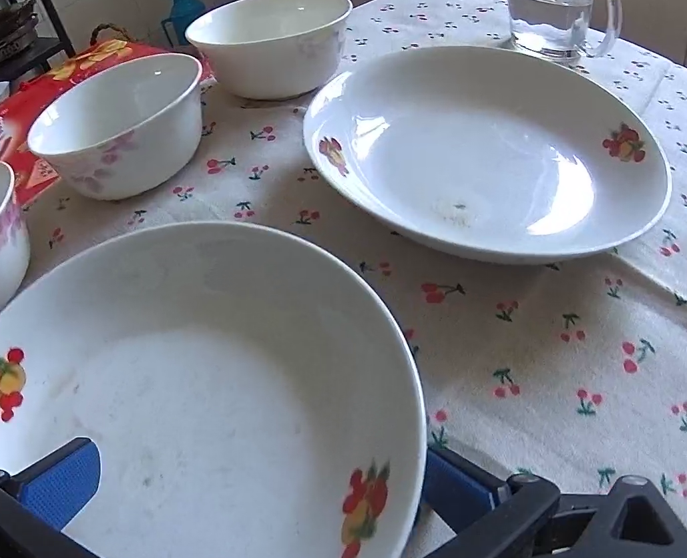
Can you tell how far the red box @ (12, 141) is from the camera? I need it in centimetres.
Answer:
About 42.7 centimetres
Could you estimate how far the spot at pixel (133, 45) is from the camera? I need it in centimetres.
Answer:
About 52.6 centimetres
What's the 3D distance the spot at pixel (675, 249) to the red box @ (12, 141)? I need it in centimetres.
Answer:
About 57.0 centimetres
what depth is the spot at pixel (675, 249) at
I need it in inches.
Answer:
About 8.2 inches
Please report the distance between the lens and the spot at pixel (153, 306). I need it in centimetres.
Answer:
About 19.5 centimetres
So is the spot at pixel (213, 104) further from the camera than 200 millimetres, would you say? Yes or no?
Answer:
Yes
